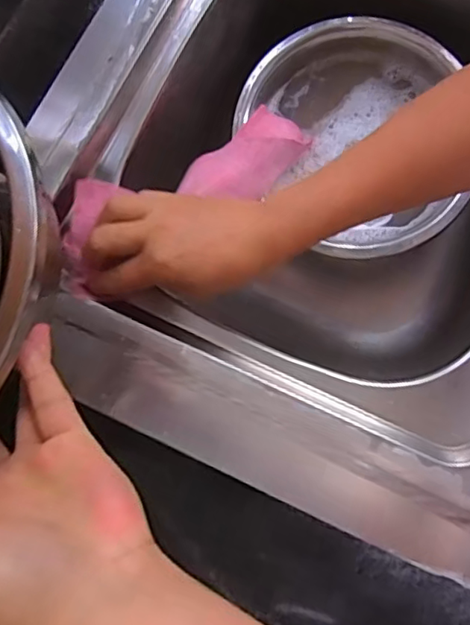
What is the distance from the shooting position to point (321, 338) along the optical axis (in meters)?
0.557

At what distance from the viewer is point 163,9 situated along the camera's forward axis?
1.377 ft

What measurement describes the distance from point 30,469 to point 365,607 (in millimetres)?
220

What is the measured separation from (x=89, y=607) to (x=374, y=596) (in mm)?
194

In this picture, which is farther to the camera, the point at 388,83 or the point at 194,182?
the point at 388,83

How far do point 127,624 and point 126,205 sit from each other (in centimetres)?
22.9

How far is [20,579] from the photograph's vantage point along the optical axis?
0.894 feet

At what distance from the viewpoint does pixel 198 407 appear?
1.363 feet

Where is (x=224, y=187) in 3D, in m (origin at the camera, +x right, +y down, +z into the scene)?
(-0.007, -0.106, 0.456)

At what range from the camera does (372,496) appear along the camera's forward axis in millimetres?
393

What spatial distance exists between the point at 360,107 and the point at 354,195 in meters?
0.236

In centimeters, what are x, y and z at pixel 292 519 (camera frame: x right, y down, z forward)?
(4.3, 12.3, 40.2)

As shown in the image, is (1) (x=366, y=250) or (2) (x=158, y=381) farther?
(1) (x=366, y=250)

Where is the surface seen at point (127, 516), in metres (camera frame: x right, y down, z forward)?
(-0.043, 0.084, 0.300)

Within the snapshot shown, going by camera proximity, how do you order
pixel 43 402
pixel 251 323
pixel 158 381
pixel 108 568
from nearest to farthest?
pixel 108 568
pixel 43 402
pixel 158 381
pixel 251 323

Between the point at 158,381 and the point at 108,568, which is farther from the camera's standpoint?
the point at 158,381

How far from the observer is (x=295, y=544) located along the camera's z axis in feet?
1.315

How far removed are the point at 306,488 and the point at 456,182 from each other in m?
0.221

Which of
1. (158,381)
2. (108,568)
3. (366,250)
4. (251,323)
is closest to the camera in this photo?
(108,568)

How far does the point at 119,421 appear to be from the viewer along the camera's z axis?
1.388 feet

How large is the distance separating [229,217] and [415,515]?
0.736 ft

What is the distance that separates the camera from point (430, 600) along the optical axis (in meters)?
0.384

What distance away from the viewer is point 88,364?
0.434 meters
